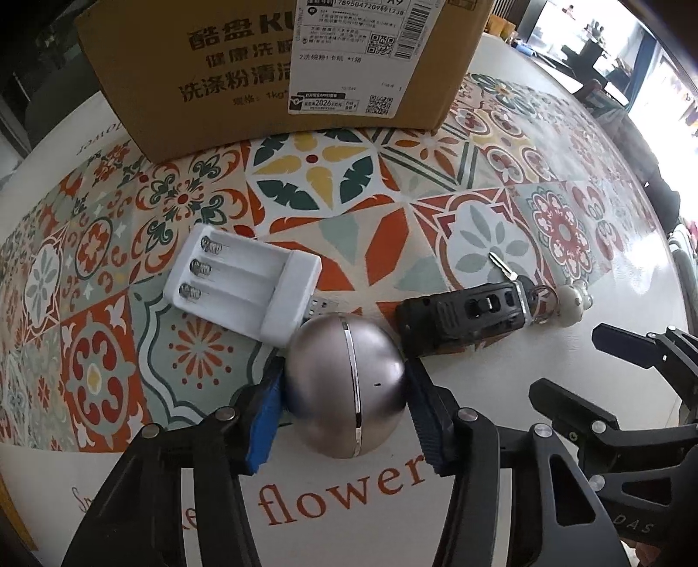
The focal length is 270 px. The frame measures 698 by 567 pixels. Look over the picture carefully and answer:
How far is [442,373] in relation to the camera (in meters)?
0.131

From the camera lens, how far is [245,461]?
6.2 centimetres

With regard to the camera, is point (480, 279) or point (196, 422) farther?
point (480, 279)

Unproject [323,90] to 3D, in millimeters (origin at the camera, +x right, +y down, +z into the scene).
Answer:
(-14, -130, 133)

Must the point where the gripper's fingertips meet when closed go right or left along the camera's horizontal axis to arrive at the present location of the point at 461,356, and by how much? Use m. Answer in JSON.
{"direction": "right", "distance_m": 0.063}

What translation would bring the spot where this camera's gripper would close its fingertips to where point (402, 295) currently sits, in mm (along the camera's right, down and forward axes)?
(31, -35, 11)

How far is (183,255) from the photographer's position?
12.3 centimetres

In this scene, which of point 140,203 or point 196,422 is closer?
point 196,422

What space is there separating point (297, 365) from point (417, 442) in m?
0.076

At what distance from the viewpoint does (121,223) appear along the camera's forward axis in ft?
0.469

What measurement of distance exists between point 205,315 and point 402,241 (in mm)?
115

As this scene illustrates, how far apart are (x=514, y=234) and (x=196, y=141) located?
0.237 m

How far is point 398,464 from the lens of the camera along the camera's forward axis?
0.117 metres

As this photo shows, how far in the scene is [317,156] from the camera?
6.47 inches

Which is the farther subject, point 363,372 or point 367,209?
point 367,209

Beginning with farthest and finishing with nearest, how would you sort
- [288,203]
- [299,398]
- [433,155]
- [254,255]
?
[433,155] > [288,203] > [254,255] > [299,398]

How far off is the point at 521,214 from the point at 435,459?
18.1 centimetres

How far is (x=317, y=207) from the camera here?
6.01 inches

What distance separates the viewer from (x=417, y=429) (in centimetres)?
9.6

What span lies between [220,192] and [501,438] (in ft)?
0.636

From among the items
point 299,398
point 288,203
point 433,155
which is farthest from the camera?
point 433,155

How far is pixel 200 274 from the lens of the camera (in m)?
0.128

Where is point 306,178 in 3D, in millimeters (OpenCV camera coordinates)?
(-25, -75, 158)

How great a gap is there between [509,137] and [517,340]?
0.200 meters

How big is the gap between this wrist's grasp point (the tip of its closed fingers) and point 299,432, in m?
0.041

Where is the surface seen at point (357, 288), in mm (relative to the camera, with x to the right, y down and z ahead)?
(6, -5, 141)

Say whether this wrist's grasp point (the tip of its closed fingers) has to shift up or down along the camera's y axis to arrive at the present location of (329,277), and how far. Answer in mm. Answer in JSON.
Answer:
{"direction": "up", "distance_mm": 45}
